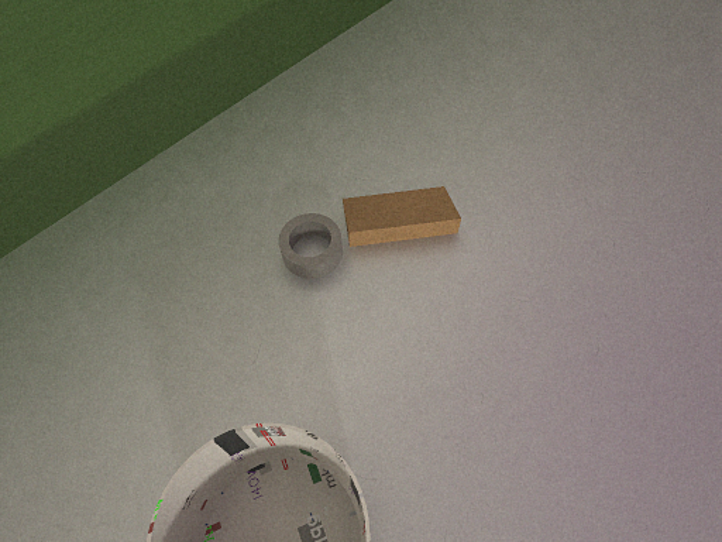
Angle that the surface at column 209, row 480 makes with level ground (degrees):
87
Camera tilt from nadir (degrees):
30
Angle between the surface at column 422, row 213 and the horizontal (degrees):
22
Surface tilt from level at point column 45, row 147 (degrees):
90
